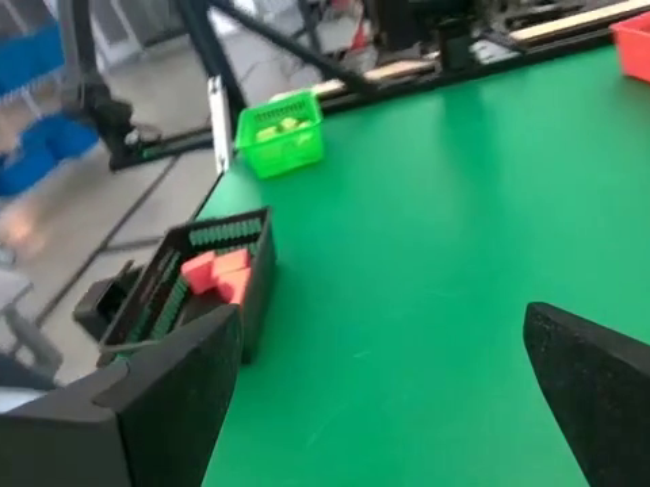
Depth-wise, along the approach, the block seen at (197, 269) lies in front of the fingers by 9.8in.
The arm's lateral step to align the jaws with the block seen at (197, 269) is 5.2in to the left.
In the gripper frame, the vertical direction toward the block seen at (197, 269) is down.
